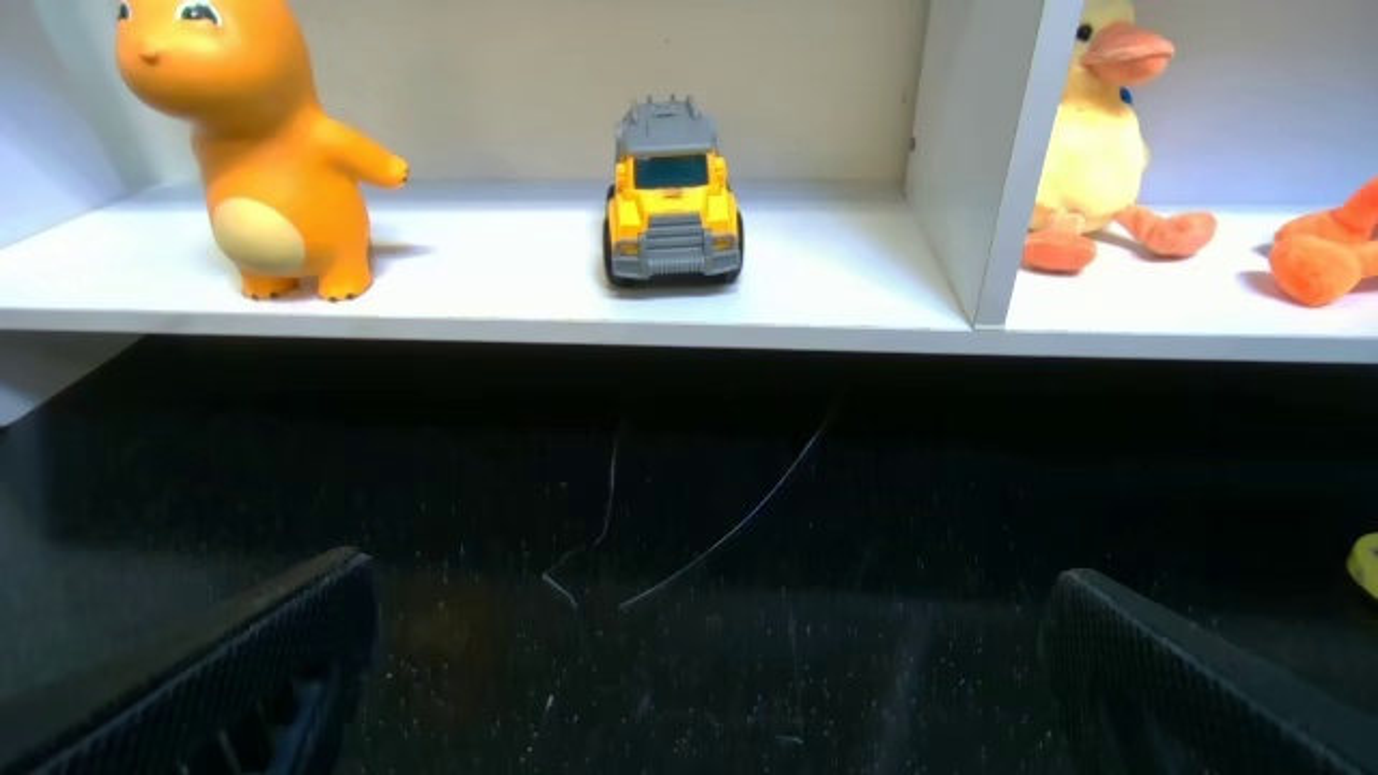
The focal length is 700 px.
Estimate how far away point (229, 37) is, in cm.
25.3
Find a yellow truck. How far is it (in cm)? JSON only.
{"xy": [672, 194], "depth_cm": 30.1}
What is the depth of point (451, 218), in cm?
41.7
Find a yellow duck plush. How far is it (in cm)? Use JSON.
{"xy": [1099, 141], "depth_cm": 32.3}
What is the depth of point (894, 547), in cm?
30.7
